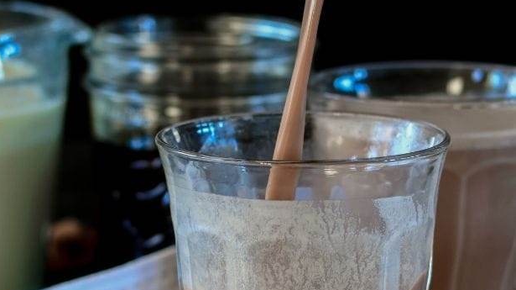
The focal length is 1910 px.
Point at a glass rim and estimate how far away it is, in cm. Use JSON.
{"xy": [306, 162], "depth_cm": 54.1}
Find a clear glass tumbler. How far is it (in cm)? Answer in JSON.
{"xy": [304, 272], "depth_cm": 54.4}
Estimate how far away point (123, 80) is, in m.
0.711
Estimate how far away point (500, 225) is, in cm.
64.3
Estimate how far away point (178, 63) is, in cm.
70.7
